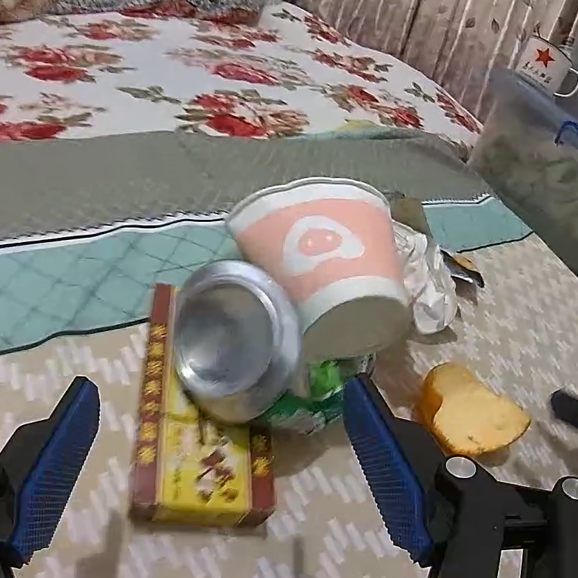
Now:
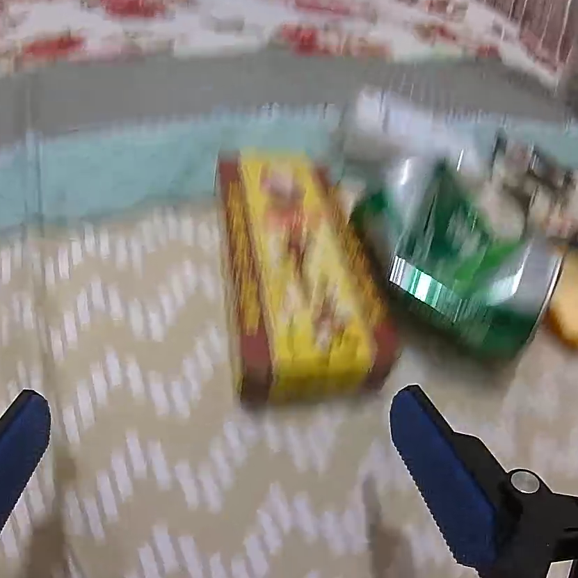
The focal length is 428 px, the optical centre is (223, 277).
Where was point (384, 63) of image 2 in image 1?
[298, 139]
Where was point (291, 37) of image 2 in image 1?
[207, 107]
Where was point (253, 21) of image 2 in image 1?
[171, 92]
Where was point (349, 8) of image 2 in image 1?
[269, 72]
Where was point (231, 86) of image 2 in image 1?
[139, 184]
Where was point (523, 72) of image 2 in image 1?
[440, 140]
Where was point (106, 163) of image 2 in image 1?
[14, 281]
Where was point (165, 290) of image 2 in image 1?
hidden
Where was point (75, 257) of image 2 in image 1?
out of view
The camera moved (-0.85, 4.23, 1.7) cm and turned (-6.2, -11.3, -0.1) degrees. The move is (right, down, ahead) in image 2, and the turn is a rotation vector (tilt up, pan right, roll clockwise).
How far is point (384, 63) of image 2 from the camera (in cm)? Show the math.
Same point in image 1: (298, 139)
Lens distortion: too large to triangulate
Estimated depth ≈ 43.5 cm
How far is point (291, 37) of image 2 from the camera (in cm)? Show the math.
Same point in image 1: (207, 107)
Lens distortion: too large to triangulate
Estimated depth ≈ 62.6 cm
